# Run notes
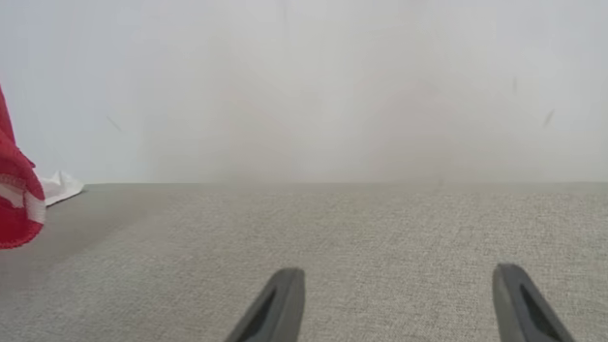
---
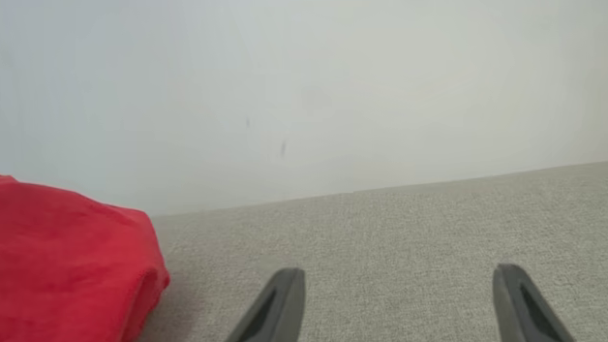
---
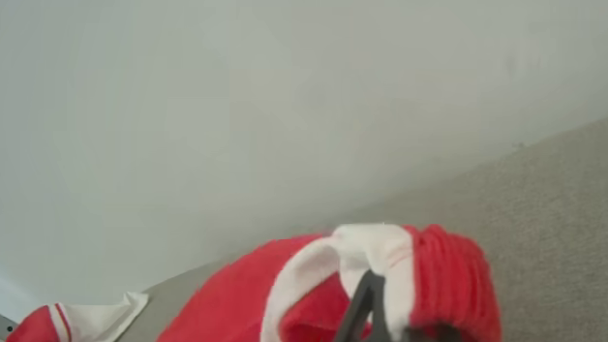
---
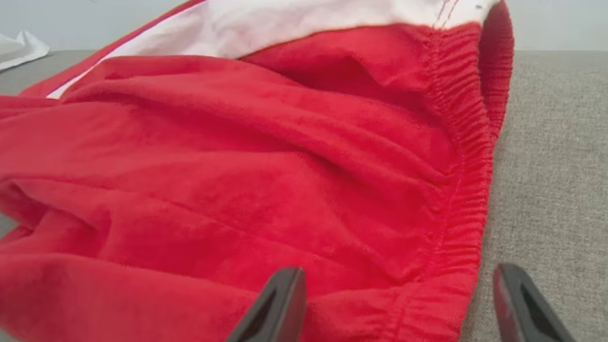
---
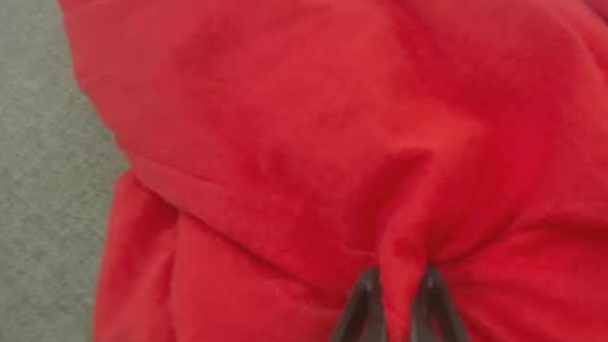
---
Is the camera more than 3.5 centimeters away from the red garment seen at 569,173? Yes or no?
Yes
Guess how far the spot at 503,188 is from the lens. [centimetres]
9.4
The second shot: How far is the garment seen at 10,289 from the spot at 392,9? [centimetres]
41.4
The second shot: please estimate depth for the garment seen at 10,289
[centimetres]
20.0
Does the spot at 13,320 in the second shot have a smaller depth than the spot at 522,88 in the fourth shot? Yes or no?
Yes
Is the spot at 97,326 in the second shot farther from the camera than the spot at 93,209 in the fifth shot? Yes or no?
Yes
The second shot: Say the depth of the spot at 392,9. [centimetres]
50.1
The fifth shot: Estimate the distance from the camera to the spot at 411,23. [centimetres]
10.6
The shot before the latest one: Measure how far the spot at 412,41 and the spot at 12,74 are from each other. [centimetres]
41.0
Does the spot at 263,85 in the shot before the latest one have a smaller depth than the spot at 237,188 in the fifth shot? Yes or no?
No
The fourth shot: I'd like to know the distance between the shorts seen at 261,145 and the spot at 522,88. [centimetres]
14.6
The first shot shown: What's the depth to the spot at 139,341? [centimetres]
23.4
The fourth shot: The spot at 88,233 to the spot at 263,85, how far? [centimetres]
8.1
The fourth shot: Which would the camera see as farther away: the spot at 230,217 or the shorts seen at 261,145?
shorts seen at 261,145
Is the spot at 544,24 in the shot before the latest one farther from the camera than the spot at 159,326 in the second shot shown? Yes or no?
Yes
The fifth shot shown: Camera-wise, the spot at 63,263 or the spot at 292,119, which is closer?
spot at 292,119
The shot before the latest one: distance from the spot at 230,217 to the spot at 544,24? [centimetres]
40.1
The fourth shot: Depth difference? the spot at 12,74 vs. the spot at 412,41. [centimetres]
30.3
